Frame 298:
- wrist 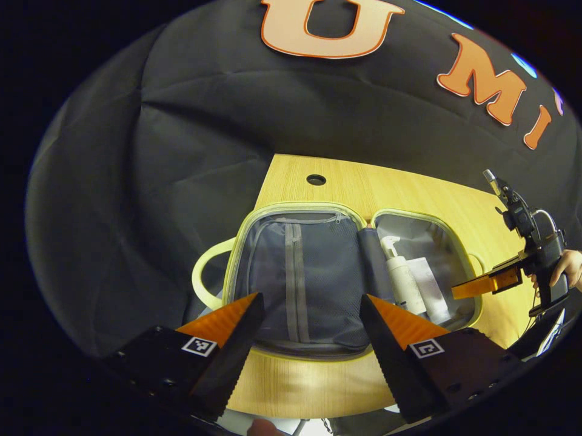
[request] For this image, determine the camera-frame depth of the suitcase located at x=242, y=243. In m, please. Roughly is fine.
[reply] 0.32 m.
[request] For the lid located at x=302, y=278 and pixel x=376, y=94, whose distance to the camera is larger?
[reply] Pixel x=376, y=94.
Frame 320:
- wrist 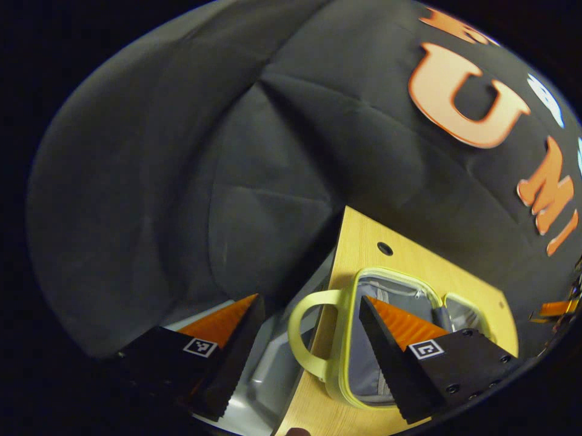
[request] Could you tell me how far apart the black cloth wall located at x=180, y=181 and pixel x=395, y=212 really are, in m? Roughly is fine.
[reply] 0.65 m.
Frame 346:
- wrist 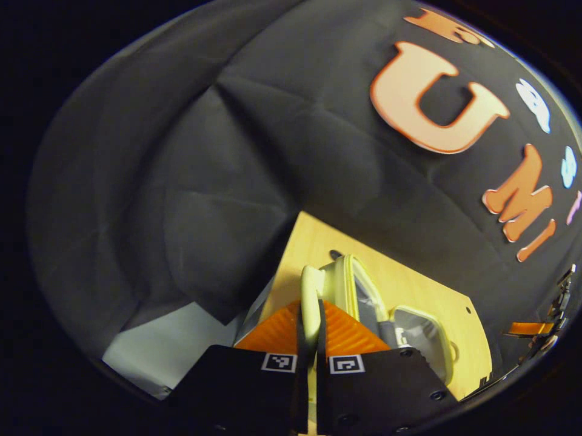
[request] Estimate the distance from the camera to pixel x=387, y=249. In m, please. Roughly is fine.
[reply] 0.64 m.
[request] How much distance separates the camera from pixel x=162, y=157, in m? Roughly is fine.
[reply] 0.41 m.
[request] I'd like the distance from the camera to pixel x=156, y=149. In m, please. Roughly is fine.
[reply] 0.38 m.
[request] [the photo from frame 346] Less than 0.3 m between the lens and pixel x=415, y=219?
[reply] No.
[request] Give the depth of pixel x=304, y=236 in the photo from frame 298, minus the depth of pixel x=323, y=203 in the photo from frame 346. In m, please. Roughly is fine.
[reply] -0.25 m.
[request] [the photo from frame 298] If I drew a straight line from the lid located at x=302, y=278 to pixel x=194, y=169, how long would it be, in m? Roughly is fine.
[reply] 0.54 m.
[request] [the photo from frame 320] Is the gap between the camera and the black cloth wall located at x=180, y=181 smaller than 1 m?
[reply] Yes.
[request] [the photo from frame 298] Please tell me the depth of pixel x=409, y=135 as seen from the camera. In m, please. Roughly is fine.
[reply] 0.45 m.
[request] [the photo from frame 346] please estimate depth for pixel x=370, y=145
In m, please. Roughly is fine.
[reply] 0.42 m.
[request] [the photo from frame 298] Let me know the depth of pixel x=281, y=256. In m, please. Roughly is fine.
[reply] 0.33 m.
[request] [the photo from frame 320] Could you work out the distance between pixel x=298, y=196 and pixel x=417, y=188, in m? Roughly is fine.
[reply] 0.36 m.
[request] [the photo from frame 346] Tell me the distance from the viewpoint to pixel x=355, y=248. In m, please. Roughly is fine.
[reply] 0.63 m.
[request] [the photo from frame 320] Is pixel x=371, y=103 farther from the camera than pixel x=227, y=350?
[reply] Yes.
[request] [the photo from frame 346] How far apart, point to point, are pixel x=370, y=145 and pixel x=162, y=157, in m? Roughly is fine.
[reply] 0.54 m.
